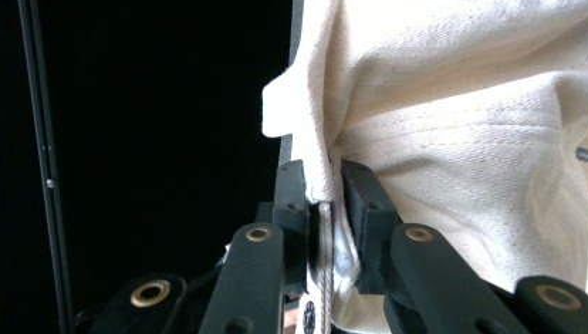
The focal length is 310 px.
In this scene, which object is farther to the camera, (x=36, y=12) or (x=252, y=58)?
(x=252, y=58)

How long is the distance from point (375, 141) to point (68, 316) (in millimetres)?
1288

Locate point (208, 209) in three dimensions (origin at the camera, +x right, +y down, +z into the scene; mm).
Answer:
(-343, 170, 1233)

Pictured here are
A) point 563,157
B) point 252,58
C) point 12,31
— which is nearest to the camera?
point 563,157

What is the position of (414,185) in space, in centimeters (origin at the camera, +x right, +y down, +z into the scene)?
(5.8, 0.9, 15.0)

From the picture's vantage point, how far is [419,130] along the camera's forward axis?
0.14 meters

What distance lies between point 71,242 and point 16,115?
0.41 m

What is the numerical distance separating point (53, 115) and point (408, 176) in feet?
3.41

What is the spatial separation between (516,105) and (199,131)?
1.09 m

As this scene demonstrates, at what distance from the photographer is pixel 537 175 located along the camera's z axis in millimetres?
133

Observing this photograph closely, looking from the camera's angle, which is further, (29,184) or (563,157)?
(29,184)

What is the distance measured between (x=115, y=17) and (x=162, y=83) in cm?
21.9

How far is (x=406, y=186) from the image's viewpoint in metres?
0.15

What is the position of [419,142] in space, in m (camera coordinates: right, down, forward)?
(0.057, -0.011, 0.139)

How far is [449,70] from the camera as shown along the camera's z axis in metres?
0.14

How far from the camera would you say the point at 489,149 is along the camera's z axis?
0.13 metres

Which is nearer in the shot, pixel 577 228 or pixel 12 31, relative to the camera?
pixel 577 228

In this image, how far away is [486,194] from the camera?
0.14 meters

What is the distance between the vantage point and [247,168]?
4.179 ft

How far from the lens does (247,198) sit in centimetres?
131.6

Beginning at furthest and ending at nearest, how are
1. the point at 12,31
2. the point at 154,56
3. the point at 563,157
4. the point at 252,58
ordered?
the point at 252,58
the point at 154,56
the point at 12,31
the point at 563,157

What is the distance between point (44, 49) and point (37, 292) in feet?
2.40

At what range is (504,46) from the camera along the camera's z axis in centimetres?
13.2
